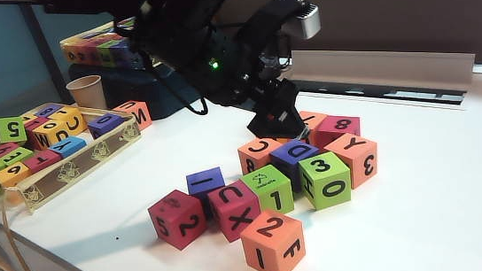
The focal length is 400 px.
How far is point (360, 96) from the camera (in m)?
0.788
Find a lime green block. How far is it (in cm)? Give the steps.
Pixel: (324, 175)
Edge pixels: (318, 155), (334, 204)
Span in pixels = sqrt((334 - 318)**2 + (204 - 155)**2) = 52 px
Real span ~ 7.0 cm
Distance = focal length * real span / span in pixels = 400 * 7.0 / 52 = 53.8 cm
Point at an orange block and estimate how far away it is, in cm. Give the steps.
Pixel: (273, 239)
Edge pixels: (245, 229), (302, 257)
Span in pixels = sqrt((302 - 245)**2 + (257 - 229)**2) = 64 px
Real span ~ 7.4 cm
Distance = focal length * real span / span in pixels = 400 * 7.4 / 64 = 46.2 cm
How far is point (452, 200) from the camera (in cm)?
50.0
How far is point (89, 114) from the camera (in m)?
0.878
